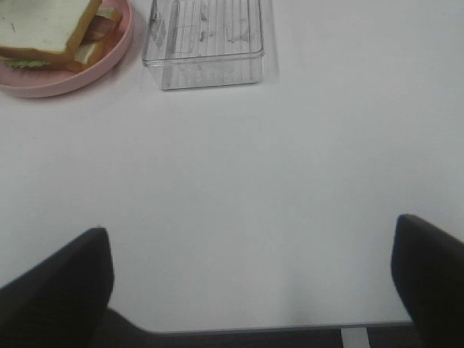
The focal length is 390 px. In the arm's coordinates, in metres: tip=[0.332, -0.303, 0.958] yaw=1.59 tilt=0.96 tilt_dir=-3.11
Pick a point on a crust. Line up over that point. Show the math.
Crust: pixel (56, 57)
Where the gripper would land: (245, 346)
Gap right in the image ≈ -0.209 m
Gap up in the image ≈ 0.295 m
Image right, in the arm's axes = (cos(yaw), sin(yaw)) = (cos(1.59), sin(1.59)) = (-0.019, 1.000)
Image up, in the arm's axes = (-sin(yaw), cos(yaw)) = (-1.000, -0.019)
Move = gap right × image right + gap up × image up = -0.209 × (-0.019, 1.000) + 0.295 × (-1.000, -0.019) = (-0.291, -0.215) m
Target = tip + move = (0.332, -0.303) + (-0.291, -0.215) = (0.041, -0.518) m
Length of the move = √((-0.291)² + (-0.215)²) = 0.362 m
Already lined up (within 0.02 m)? 0.362 ≥ 0.02, so no
